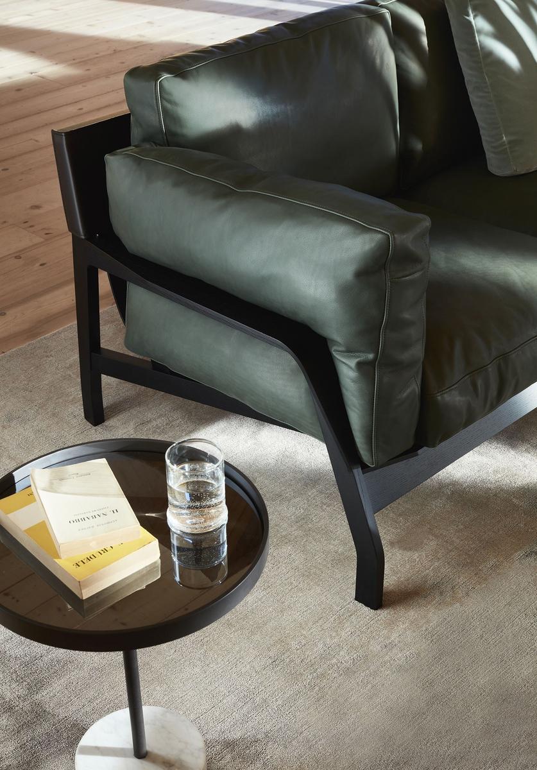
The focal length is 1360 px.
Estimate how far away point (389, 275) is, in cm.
213.2
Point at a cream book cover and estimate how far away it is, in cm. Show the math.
Location: (84, 507)
Edge pixels: (33, 469), (132, 539)
Size in the image = √((132 - 33)² + (539 - 469)²) = 121 px
True size ≈ 16.9 cm
Depth = focal length · true size / size in the image = 1360 · 16.9 / 121 = 190.0 cm
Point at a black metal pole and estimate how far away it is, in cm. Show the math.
Location: (135, 703)
Edge pixels: (129, 650), (141, 758)
Size in the image = √((141 - 129)² + (758 - 650)²) = 109 px
True size ≈ 16.0 cm
Depth = focal length · true size / size in the image = 1360 · 16.0 / 109 = 199.6 cm
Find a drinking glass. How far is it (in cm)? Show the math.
Location: (196, 486)
Edge pixels: (193, 438), (197, 532)
Size in the image = √((197 - 193)² + (532 - 438)²) = 94 px
True size ≈ 13.3 cm
Depth = focal length · true size / size in the image = 1360 · 13.3 / 94 = 192.4 cm
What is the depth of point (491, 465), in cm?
276.0
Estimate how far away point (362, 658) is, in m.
2.289
